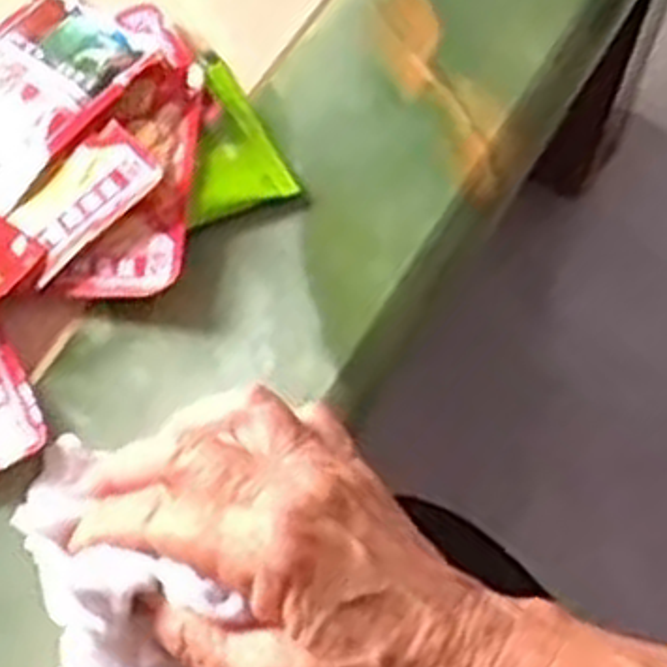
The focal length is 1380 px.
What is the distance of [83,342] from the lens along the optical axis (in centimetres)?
48.1

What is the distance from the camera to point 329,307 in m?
0.494

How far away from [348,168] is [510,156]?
61 millimetres

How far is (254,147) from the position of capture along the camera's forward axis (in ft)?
1.712

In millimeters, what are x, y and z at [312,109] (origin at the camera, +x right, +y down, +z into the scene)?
(-8, -85, 528)

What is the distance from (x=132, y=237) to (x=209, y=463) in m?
0.110

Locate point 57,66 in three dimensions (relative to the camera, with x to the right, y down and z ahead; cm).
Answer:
(-10.4, -10.0, 51.1)

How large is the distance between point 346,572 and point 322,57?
22.8 centimetres

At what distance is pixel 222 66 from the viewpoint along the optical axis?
543 mm

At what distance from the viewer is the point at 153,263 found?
482 millimetres

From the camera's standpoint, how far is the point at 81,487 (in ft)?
1.433

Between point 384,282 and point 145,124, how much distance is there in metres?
0.109

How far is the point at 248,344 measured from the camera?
484 mm

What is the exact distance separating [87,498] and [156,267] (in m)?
0.091

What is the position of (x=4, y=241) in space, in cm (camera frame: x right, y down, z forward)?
(-11.7, -3.3, 48.1)

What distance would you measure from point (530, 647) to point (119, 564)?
12.2 centimetres

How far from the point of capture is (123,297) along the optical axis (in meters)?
0.478

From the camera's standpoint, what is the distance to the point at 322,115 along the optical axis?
1.730ft
